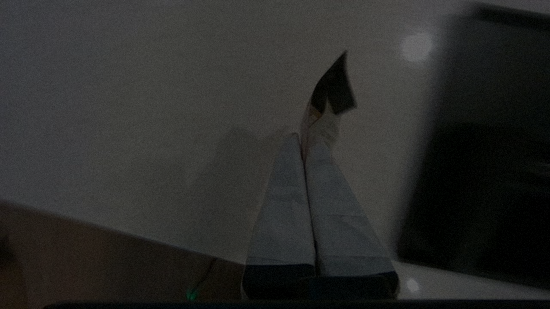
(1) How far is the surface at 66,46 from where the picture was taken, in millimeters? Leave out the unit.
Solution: 282
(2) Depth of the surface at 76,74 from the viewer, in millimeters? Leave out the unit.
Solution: 287
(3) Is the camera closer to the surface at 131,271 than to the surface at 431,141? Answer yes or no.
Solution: No
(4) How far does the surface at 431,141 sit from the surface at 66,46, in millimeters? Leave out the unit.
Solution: 377
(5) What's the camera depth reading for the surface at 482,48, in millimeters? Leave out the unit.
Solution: 251
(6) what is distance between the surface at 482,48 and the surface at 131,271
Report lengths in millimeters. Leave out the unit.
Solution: 1538
